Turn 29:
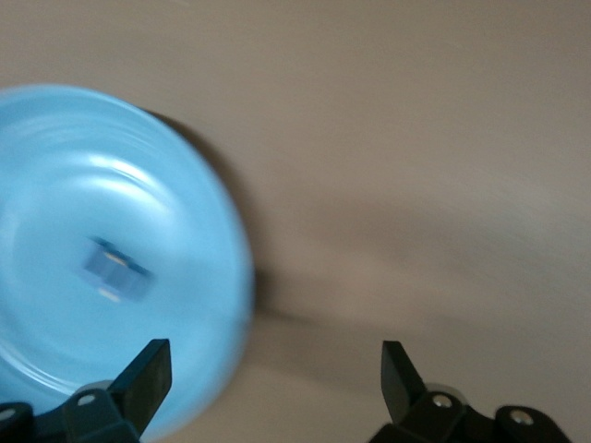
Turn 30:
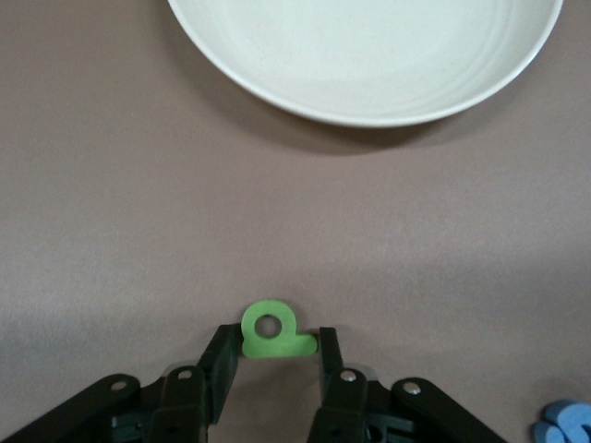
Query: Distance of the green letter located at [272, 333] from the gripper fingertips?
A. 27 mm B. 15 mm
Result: B
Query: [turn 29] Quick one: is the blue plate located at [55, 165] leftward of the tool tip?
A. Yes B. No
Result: A
